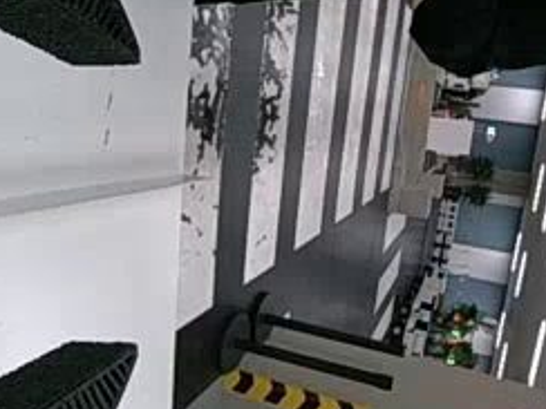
Input: Tell me if point (403, 94) is beyond 10 m from the camera.
Output: No.
Input: Tell me if point (354, 407) is beyond 5 m from the camera.
Output: No.
Input: Tell me if point (220, 83) is beyond 1 m from the camera.
Output: Yes.
Input: Tell me if point (155, 354) is beyond 0.3 m from the camera.
Output: Yes.
Input: Tell me if point (195, 311) is beyond 4.6 m from the camera.
Output: No.
Input: Tell me if point (166, 150) is beyond 0.3 m from the camera.
Output: Yes.
Input: Compute the depth of point (325, 90) in camera coordinates. Measure in m.
Output: About 3.41 m.
